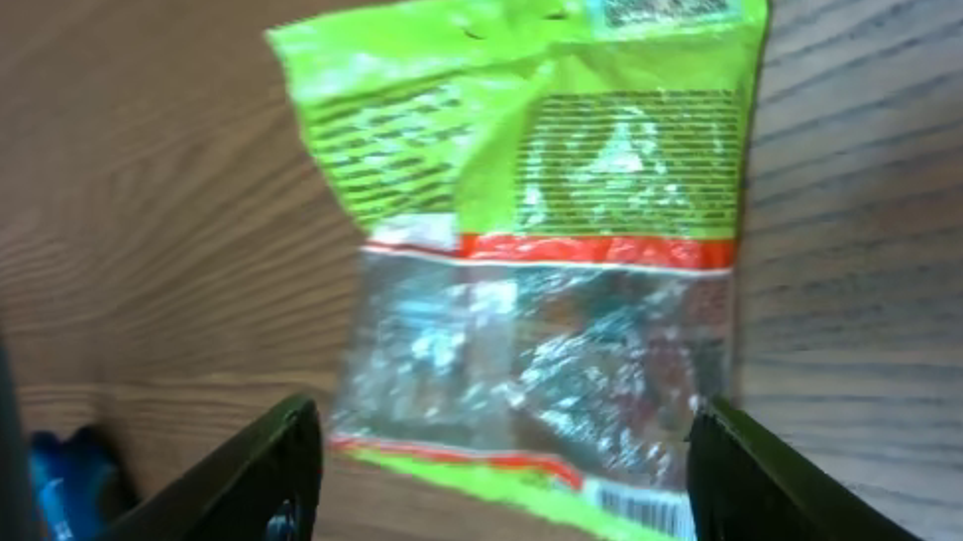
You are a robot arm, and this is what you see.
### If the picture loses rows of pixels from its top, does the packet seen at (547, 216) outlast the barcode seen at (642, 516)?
No

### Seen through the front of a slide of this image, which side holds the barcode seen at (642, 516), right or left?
Right

